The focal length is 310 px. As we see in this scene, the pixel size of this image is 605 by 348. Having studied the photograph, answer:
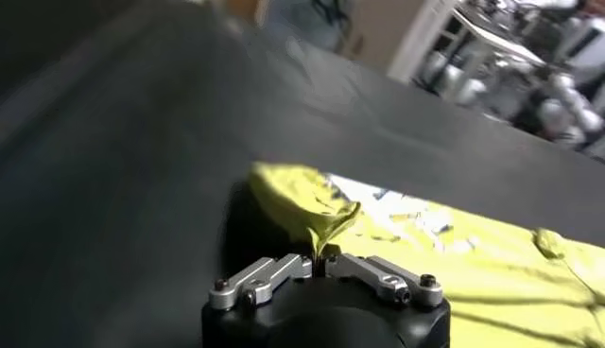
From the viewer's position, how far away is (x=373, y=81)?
1.798 feet

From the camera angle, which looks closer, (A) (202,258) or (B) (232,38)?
(A) (202,258)

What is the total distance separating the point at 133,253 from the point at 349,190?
211mm

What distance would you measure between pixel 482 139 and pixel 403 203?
0.31m

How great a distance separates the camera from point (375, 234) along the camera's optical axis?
294mm

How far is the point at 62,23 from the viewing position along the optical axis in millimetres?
345

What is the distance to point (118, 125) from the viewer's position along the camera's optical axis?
27.7 cm

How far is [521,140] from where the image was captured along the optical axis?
620 mm

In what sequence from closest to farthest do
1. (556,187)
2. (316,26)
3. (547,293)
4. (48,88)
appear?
(48,88) → (547,293) → (556,187) → (316,26)

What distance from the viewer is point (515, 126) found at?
7.021 feet

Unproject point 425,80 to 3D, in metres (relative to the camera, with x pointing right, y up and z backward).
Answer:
(1.130, 0.867, -2.841)

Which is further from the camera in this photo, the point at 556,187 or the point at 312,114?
the point at 556,187

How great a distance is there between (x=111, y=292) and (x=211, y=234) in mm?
74

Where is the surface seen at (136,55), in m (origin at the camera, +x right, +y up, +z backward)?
(-0.192, 0.139, -0.356)

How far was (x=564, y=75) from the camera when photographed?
1494 mm

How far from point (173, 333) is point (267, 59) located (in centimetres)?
38.8

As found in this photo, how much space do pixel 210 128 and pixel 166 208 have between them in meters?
0.11

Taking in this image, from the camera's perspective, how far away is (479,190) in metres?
0.44

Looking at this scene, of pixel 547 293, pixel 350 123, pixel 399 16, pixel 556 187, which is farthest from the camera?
pixel 399 16

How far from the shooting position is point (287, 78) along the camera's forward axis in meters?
0.45

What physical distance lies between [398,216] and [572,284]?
216mm

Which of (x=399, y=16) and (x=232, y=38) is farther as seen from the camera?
(x=399, y=16)

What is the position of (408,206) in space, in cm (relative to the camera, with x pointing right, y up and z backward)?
(11.9, -3.5, -34.9)
